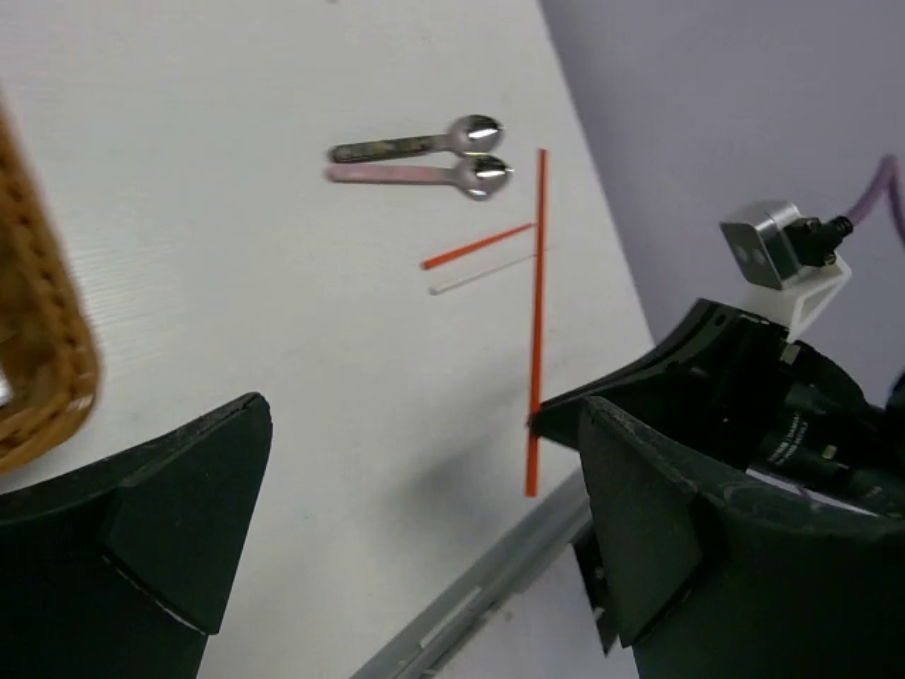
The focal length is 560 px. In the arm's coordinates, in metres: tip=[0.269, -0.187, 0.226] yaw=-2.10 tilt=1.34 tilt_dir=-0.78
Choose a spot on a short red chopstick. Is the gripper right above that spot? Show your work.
Short red chopstick: at (478, 245)
Where the gripper would land: (144, 472)
Offset right in the image ≈ 0.258 m
Offset up in the image ≈ 0.237 m
Image right, in the arm's axes = (cos(yaw), sin(yaw)) = (cos(-2.10), sin(-2.10)) = (-0.505, -0.863)
Image up, in the arm's axes = (-sin(yaw), cos(yaw)) = (0.863, -0.505)
Move = offset right × image right + offset up × image up = 0.258 × (-0.505, -0.863) + 0.237 × (0.863, -0.505) = (0.074, -0.342) m
Target = tip + move = (0.269, -0.187) + (0.074, -0.342) = (0.343, -0.529) m
Distance to move = √(0.074² + (-0.342)²) = 0.350 m
Lined up (within 0.02 m)? 0.350 ≥ 0.02, so no
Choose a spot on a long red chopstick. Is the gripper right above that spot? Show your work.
Long red chopstick: at (538, 311)
Where the gripper would land: (144, 472)
Offset right in the image ≈ 0.349 m
Offset up in the image ≈ 0.195 m
Image right, in the arm's axes = (cos(yaw), sin(yaw)) = (cos(-2.10), sin(-2.10)) = (-0.505, -0.863)
Image up, in the arm's axes = (-sin(yaw), cos(yaw)) = (0.863, -0.505)
Move = offset right × image right + offset up × image up = 0.349 × (-0.505, -0.863) + 0.195 × (0.863, -0.505) = (-0.008, -0.400) m
Target = tip + move = (0.269, -0.187) + (-0.008, -0.400) = (0.261, -0.587) m
Distance to move = √((-0.008)² + (-0.400)²) = 0.400 m
Lined up (within 0.02 m)? 0.400 ≥ 0.02, so no
